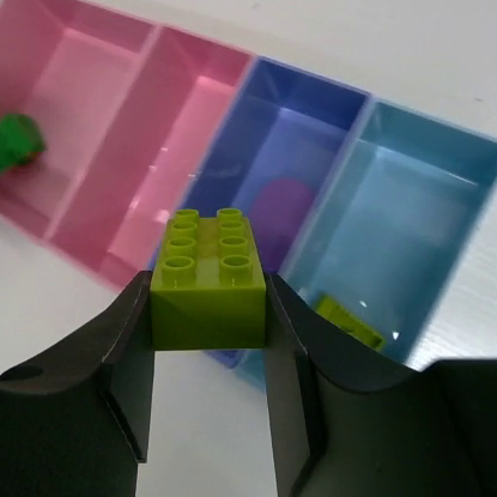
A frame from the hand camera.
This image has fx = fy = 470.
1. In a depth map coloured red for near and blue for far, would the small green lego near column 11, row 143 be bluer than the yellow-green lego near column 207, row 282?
yes
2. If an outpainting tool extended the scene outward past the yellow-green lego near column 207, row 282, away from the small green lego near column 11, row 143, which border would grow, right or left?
right
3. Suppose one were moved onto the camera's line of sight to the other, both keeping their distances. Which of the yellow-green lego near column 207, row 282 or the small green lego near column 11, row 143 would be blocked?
the small green lego
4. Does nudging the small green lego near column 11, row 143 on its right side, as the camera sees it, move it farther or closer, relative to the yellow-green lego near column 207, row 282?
farther
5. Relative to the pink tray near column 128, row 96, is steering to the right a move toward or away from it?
away from
